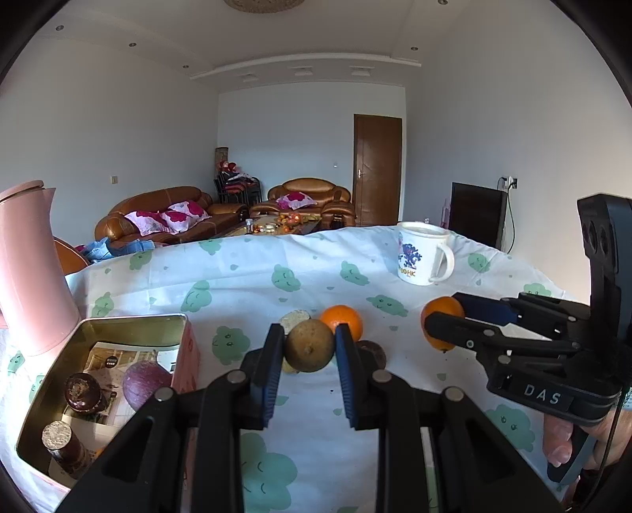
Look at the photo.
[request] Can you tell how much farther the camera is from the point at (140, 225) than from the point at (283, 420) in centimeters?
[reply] 172.8 centimeters
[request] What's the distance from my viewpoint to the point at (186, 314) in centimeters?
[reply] 30.2 centimeters
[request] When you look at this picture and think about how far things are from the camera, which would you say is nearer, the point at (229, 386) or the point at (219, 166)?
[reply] the point at (229, 386)
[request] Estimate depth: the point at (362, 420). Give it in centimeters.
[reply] 6.5 centimeters
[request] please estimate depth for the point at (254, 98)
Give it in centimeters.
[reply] 363.3 centimeters
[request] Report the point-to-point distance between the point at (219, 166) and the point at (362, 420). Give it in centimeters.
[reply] 455.9 centimeters
